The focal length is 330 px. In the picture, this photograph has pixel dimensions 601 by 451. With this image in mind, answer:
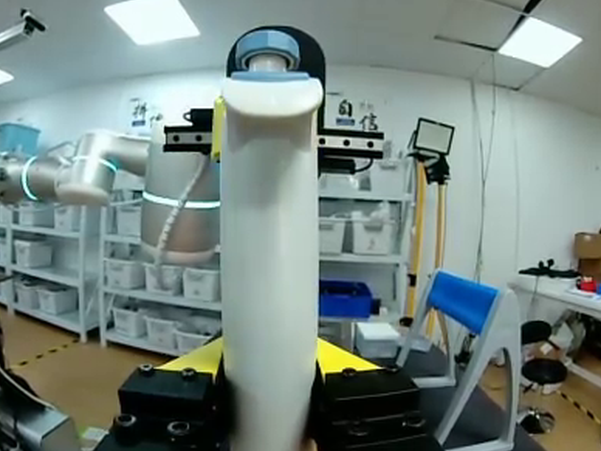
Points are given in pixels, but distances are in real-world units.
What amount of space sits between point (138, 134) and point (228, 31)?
1359 mm

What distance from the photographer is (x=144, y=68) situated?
2.778m

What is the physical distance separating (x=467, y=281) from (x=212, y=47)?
2.774 metres

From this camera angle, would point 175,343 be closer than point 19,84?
Yes

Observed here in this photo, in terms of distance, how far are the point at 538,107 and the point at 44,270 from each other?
17.472ft

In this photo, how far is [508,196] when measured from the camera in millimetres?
2643

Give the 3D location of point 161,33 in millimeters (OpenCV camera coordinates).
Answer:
(-1084, -1555, 2130)

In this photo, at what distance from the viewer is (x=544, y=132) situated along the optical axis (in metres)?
2.627

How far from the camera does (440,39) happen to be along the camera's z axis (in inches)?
83.72

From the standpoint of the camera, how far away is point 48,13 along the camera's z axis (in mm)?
1543

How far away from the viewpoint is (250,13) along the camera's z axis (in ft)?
6.586

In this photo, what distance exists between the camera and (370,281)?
8.738 ft

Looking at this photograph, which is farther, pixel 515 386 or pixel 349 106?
pixel 349 106

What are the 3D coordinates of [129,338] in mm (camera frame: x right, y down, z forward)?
(-1374, 933, 2286)

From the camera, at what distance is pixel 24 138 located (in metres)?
2.508

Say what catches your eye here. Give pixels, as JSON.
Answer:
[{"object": "white pipette", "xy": [271, 264]}]

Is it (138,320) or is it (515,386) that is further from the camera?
(138,320)

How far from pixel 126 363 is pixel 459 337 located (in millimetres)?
2794
